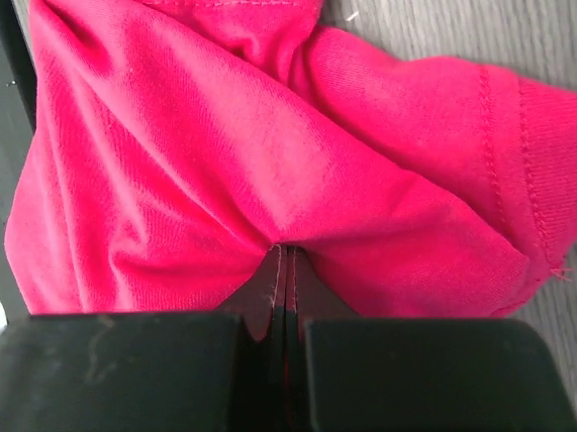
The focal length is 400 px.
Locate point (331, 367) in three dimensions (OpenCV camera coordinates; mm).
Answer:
(4, 13, 33)

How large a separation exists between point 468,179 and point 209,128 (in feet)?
0.255

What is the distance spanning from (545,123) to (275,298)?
8.0cm

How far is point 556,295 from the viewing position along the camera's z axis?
118 millimetres

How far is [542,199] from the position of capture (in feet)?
0.326

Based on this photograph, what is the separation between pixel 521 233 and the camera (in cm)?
10.3

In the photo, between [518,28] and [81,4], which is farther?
[81,4]

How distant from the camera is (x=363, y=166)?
0.111 metres

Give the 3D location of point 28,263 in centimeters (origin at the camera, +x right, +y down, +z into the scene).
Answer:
(-11.2, 2.1, 17.2)

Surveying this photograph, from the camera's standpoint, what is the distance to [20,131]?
0.753ft

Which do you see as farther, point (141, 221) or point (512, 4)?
point (141, 221)

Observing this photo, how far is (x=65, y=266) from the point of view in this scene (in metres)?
0.158

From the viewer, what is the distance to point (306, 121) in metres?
0.113

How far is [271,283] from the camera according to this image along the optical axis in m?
0.106

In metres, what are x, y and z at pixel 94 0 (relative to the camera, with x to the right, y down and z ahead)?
(-0.061, -0.067, 0.122)

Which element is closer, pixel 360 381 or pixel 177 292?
pixel 360 381

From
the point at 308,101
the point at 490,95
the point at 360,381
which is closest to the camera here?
the point at 360,381

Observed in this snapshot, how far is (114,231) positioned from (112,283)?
0.019 m

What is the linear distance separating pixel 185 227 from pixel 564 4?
0.413 ft

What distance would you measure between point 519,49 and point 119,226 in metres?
0.140

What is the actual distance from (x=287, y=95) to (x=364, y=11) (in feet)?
0.129

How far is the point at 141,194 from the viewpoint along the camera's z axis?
0.134 m

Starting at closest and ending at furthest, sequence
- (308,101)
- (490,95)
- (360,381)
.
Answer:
(360,381), (490,95), (308,101)
